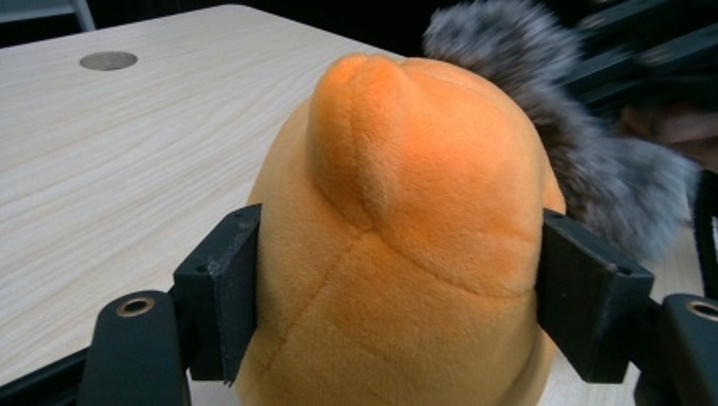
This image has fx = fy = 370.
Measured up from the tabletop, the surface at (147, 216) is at 0.0 cm.
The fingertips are 8.3 cm off the tabletop.
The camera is 16.2 cm above the tabletop.
